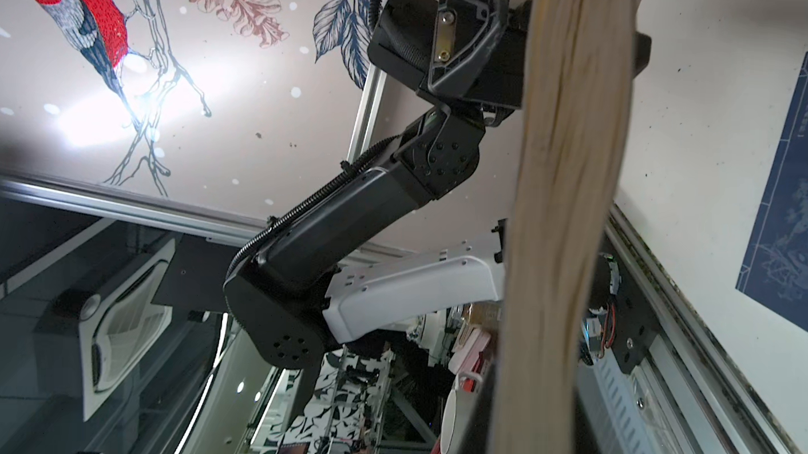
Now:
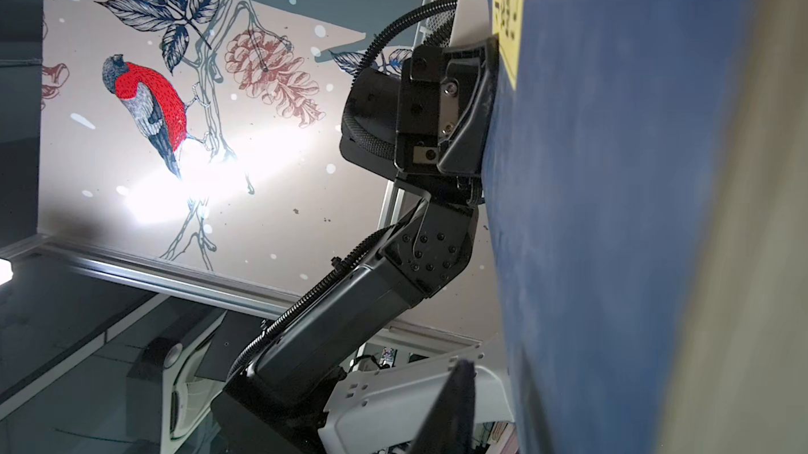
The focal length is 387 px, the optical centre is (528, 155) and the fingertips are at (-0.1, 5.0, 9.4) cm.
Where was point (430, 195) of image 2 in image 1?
[448, 108]
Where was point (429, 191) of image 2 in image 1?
[448, 105]
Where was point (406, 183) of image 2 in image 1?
[427, 96]
